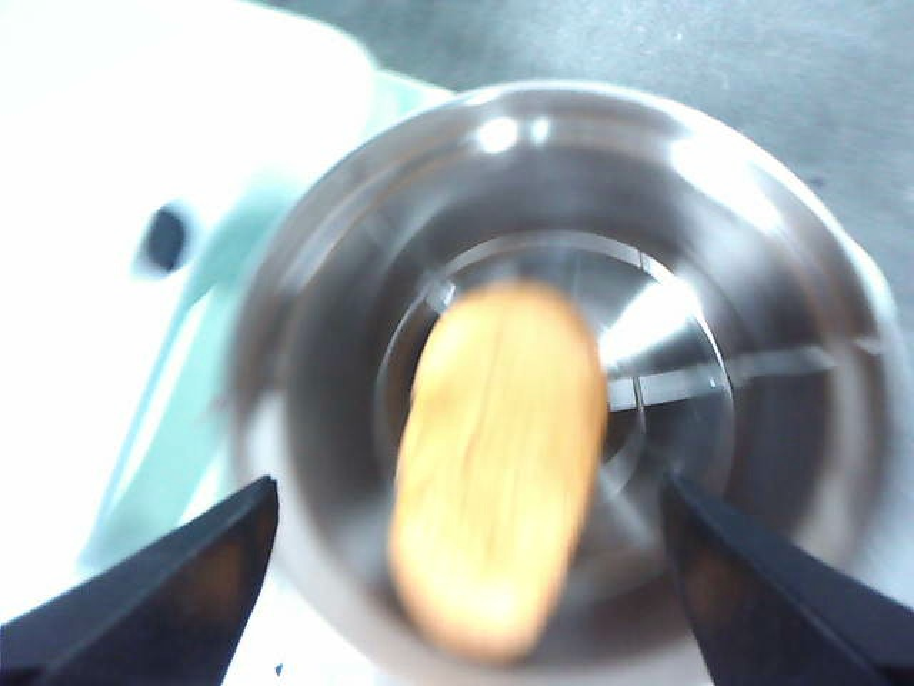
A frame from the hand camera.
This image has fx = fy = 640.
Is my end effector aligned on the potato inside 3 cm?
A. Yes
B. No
A.

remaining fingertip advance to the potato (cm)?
3.1 cm

